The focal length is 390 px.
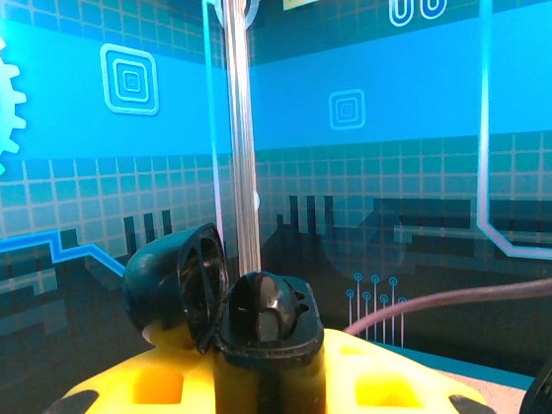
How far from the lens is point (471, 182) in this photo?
2.194 feet

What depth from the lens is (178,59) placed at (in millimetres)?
766

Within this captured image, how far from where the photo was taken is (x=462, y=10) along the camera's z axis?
25.13 inches

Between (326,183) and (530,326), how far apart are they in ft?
1.451

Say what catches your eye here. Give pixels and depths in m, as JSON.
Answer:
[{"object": "black charging case", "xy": [267, 320], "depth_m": 0.064}]

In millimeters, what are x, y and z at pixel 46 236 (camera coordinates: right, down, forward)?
(-342, 44, 560)

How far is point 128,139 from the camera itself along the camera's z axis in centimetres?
67.6

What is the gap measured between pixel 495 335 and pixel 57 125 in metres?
0.805

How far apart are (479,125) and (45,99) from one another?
688 millimetres

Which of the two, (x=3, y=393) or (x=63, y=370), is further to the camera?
(x=63, y=370)

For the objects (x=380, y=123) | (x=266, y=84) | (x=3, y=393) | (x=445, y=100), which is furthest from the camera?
(x=266, y=84)

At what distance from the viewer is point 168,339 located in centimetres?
6.7

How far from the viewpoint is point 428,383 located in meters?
0.064

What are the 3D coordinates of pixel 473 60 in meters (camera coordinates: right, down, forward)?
(0.326, -0.242, 0.640)

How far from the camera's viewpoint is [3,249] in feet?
1.680

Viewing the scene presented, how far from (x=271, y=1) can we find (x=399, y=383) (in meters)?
0.895

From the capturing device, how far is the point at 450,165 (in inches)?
26.89

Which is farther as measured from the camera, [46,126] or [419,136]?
[419,136]
